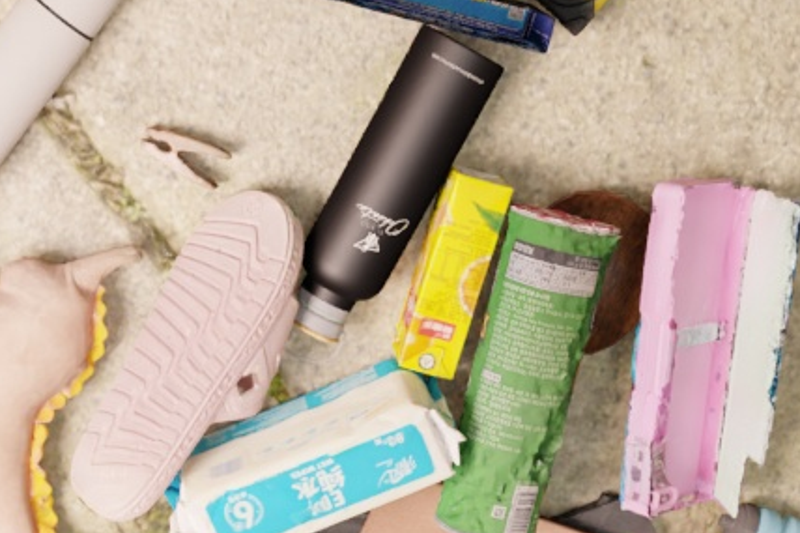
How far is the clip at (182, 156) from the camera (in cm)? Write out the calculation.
Opposite edges: (143, 142), (220, 179)
Physical span parallel to the image plane ≈ 5.6 cm
Span in pixels = √((220 - 143)² + (179 - 142)²) = 85 px
Focal length ≈ 1720 px
Depth = focal length × physical span / span in pixels = 1720 × 5.6 / 85 = 113.3 cm
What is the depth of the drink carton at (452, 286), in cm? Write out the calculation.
Opposite edges: (482, 174), (419, 373)
Physical span parallel to the image plane ≈ 14.0 cm
Span in pixels = √((482 - 419)² + (373 - 174)²) = 209 px
Depth = focal length × physical span / span in pixels = 1720 × 14.0 / 209 = 115.2 cm
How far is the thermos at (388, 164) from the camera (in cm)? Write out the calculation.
Opposite edges: (465, 43), (305, 332)
Physical span parallel to the image plane ≈ 21.7 cm
Span in pixels = √((465 - 305)² + (332 - 43)²) = 330 px
Depth = focal length × physical span / span in pixels = 1720 × 21.7 / 330 = 113.1 cm
